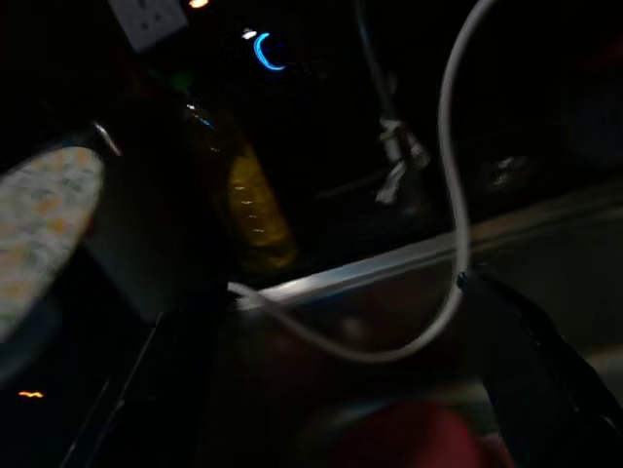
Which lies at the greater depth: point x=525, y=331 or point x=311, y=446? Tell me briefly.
The more distant is point x=311, y=446.
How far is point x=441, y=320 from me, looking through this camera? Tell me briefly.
Estimated at 42.1 cm.
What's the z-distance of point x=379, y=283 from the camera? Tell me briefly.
I'd estimate 44.7 cm.
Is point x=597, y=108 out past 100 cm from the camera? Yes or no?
No.
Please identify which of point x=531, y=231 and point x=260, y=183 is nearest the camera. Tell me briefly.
Closer: point x=531, y=231
